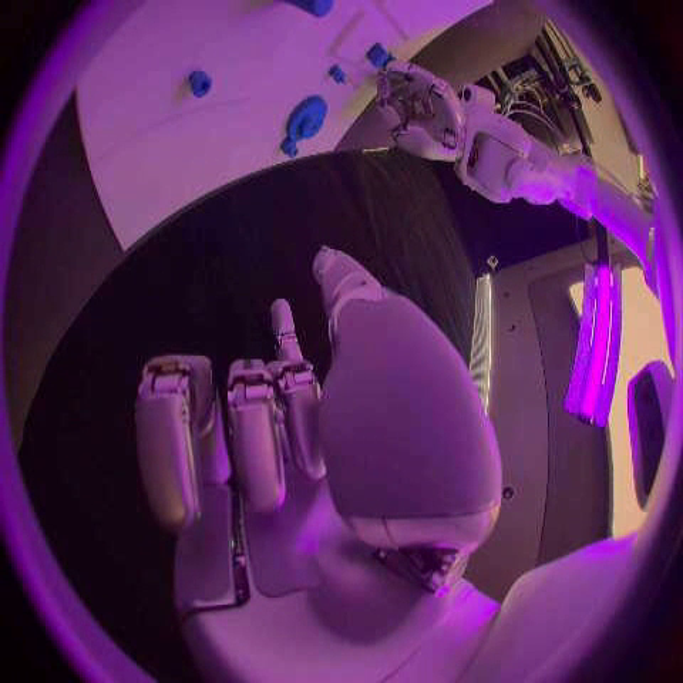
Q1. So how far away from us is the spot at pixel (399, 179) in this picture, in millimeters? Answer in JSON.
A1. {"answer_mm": 1224}

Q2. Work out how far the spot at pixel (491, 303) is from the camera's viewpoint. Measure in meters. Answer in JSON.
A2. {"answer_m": 1.847}

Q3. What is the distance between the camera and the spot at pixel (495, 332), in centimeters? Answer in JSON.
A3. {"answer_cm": 158.3}

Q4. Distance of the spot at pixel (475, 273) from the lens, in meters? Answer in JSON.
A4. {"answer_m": 2.345}

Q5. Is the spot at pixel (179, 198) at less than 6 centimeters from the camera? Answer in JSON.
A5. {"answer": false}

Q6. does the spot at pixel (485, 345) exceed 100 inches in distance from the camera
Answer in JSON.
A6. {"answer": false}

